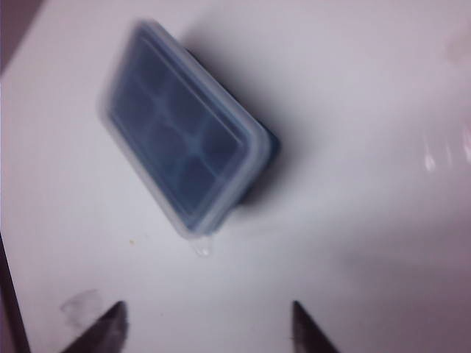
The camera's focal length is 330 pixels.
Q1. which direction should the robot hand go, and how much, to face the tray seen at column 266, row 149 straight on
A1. The alignment correction needed for the tray in the end effector's frame is 0.019 m to the right and 0.017 m up.

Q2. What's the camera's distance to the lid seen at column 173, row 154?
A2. From the viewpoint of this photo, the lid is 0.172 m away.

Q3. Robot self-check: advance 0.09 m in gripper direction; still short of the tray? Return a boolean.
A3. False

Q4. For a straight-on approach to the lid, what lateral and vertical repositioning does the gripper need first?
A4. For the TCP to aim directly at the lid, the required in-plane correction is 0.027 m to the left and 0.001 m up.

